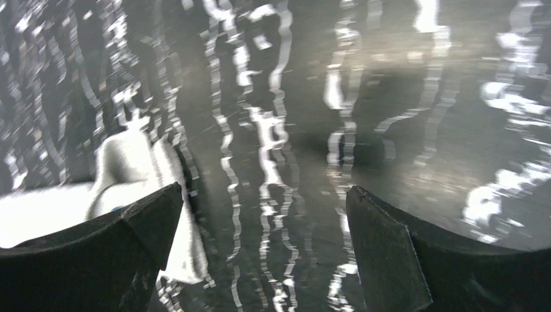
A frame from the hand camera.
From the lens, the point at <177, 173> is about 24.6 cm away.
The camera sees the point at <49, 265> at a depth of 6.2 cm.
The distance separating the point at <49, 265> and the point at <177, 173> is roughly 18.7 cm.
Measured from the camera, the closer of the point at <388, 101> and the point at <22, 162> is the point at <388, 101>.
As far as I can tell, the point at <324, 181> is 22.6 cm from the camera.
The estimated depth of the point at <536, 72> from the camera is 16.9 cm.
As far as I can tell, the point at <204, 202> is 26.6 cm from the camera.
Going straight from the point at <204, 202> to the point at <22, 162> covers 23.5 cm.
